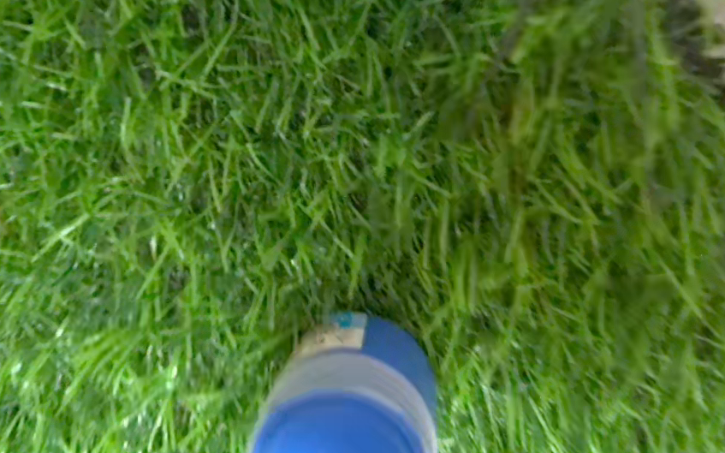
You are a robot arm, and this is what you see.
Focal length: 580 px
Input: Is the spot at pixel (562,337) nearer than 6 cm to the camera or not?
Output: no
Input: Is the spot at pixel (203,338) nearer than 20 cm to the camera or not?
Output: yes
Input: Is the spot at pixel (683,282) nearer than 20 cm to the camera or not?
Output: yes
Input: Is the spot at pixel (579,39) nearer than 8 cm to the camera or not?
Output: no
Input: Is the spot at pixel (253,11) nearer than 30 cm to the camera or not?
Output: yes
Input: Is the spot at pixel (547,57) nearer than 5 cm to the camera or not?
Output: no
